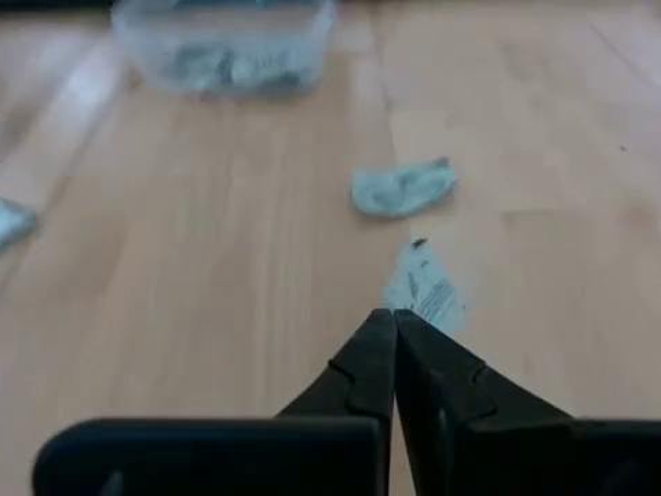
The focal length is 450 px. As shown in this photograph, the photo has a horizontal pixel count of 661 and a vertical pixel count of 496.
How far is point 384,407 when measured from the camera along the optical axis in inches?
2.40

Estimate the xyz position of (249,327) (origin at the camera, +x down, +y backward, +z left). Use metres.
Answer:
(0.033, -0.188, 0.033)

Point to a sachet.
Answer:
(424, 292)

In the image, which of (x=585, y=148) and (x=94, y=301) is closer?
(x=94, y=301)

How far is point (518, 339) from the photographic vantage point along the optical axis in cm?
17.6

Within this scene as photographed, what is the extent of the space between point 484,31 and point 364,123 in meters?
0.175

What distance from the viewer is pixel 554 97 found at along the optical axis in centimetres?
29.8

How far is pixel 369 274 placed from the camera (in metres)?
0.203

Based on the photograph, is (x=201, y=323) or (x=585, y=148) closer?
(x=201, y=323)

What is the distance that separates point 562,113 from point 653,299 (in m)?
0.148

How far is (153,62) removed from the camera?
1.015 ft

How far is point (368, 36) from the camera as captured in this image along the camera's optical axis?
1.238 ft

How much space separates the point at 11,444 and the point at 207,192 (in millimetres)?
141

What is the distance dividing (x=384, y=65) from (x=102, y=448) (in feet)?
1.139

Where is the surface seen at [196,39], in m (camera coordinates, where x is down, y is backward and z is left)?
(-0.140, -0.303, 0.090)

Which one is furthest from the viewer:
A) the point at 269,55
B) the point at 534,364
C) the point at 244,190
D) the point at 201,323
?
the point at 269,55

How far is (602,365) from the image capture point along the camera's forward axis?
0.166 m

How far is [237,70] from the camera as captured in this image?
0.309 metres
